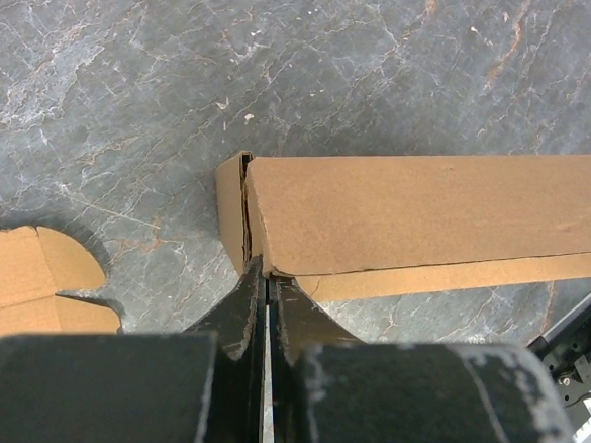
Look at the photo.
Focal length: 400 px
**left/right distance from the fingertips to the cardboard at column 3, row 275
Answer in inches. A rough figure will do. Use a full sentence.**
The lateral offset of the cardboard at column 3, row 275 from the gripper fingertips is 8 in left.

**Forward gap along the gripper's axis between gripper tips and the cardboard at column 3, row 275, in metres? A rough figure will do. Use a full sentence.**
Only counting the approach direction, the cardboard at column 3, row 275 is forward of the fingertip plane by 0.07 m.

